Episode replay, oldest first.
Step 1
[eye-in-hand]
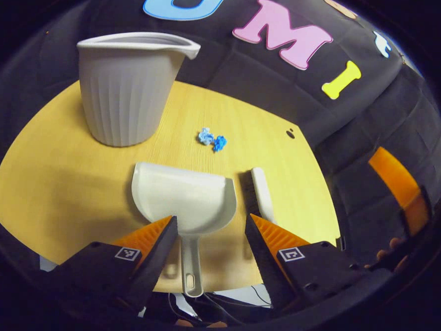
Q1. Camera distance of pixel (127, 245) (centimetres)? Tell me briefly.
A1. Somewhere near 8.0 cm.

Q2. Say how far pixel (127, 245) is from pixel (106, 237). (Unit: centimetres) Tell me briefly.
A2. Around 11.9 cm, point to point.

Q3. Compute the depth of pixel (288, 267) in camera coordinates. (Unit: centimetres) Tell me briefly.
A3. 6.0 cm, roughly.

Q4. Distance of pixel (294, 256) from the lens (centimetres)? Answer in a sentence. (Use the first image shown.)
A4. I'd estimate 6.9 cm.

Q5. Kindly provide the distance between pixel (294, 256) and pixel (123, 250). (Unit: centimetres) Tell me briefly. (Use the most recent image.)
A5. Roughly 9.9 cm.

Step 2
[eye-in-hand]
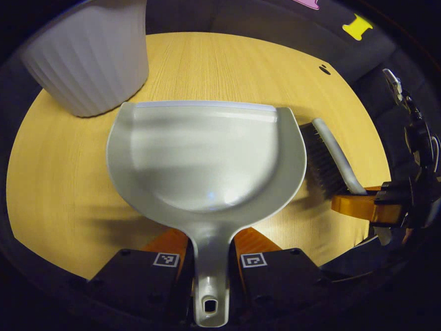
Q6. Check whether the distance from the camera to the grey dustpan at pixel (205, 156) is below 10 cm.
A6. no

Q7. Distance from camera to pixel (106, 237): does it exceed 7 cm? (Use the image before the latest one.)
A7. yes

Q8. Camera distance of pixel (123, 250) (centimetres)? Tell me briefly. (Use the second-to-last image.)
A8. Roughly 6.8 cm from the viewpoint.

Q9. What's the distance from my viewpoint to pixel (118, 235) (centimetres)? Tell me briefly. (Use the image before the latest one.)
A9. Estimated at 15.7 cm.

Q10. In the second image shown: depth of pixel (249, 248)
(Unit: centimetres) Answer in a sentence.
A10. That's 8.8 cm.

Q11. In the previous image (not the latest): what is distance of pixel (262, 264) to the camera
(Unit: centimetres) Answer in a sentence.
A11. I'd say 9.1 cm.

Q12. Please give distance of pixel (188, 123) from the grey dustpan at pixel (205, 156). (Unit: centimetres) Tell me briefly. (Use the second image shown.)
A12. 4.0 cm

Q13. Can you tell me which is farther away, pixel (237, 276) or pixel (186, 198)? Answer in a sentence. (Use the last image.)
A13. That's pixel (186, 198).

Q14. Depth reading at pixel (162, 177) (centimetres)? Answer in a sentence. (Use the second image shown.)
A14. It's about 13.8 cm away.

